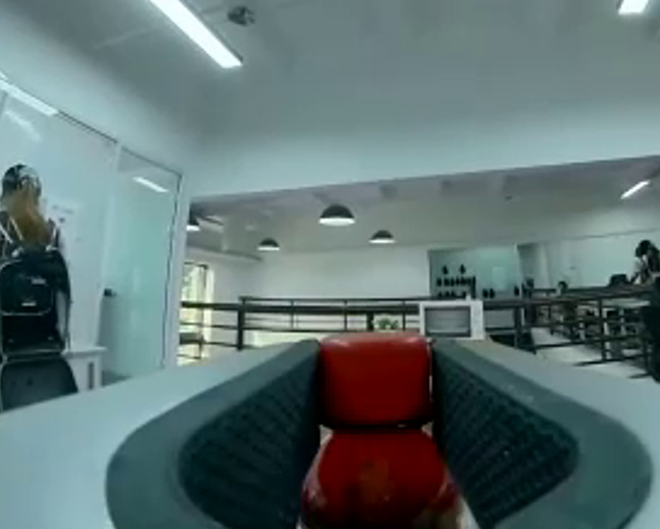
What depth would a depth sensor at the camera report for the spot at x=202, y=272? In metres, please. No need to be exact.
~5.7 metres.

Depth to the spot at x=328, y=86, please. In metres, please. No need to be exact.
~3.5 metres.

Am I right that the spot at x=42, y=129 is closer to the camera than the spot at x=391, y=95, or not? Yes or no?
Yes.

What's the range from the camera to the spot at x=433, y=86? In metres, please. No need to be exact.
~3.2 metres.

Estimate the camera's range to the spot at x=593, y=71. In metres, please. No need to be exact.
~2.7 metres.

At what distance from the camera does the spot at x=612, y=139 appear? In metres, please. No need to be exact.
~2.6 metres.

